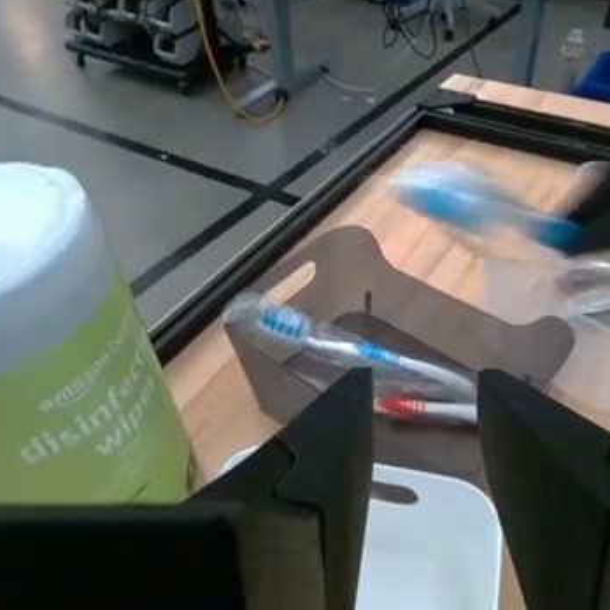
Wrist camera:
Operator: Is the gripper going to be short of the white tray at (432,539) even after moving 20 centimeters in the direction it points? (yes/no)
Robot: no
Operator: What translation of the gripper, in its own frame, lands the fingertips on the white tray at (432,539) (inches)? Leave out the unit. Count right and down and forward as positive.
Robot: (+0.8, +6.6, +5.7)
